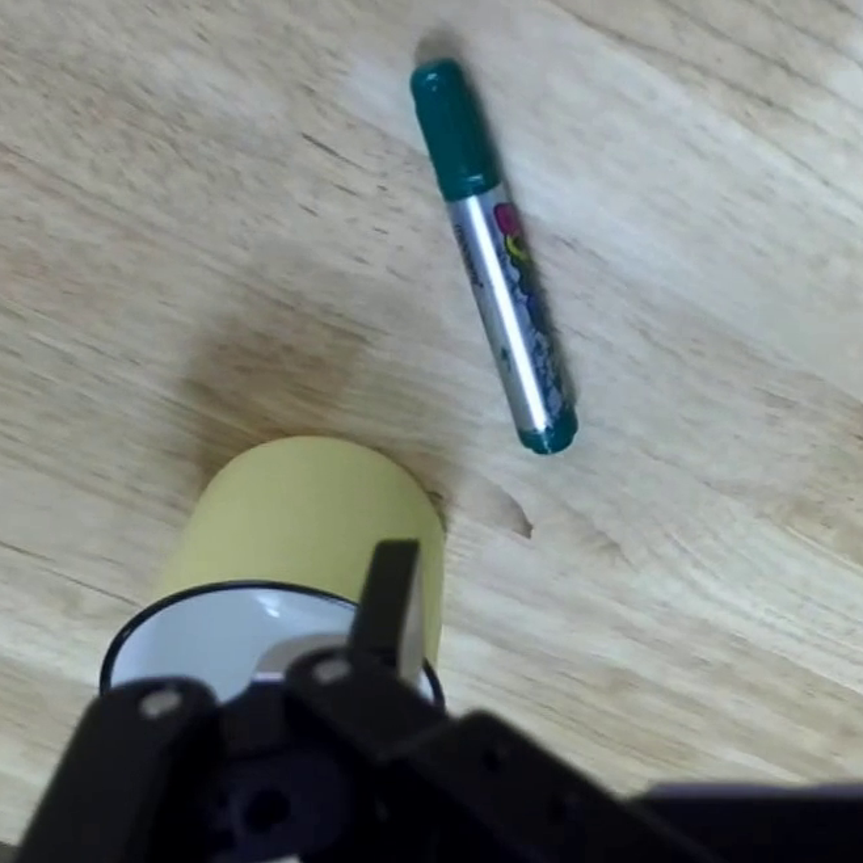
| the marker located at (x=501, y=261) real-world length | 11.8 cm |
| grip width for the marker located at (x=501, y=261) | 1.9 cm |
